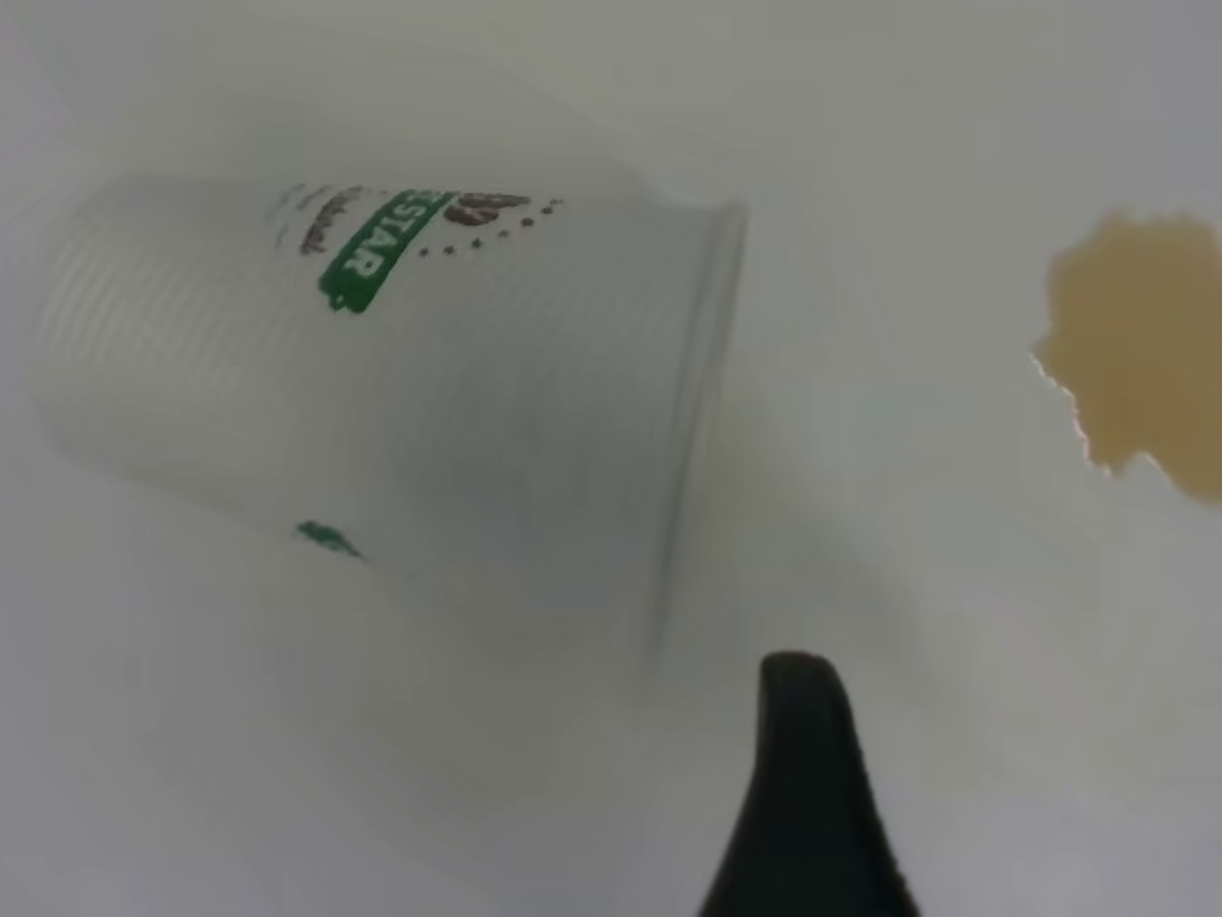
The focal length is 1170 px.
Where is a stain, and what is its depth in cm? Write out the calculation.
Position in the image: (1131, 344)
Edges: (1128, 216), (1128, 465)
Size in pixels = 465 - 216 = 249 px
True size ≈ 6.4 cm
Distance from the camera = focal length × true size / size in pixels = 1170 × 6.4 / 249 = 30.1 cm
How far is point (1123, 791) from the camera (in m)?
0.308
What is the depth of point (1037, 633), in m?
0.309
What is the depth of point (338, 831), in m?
0.302
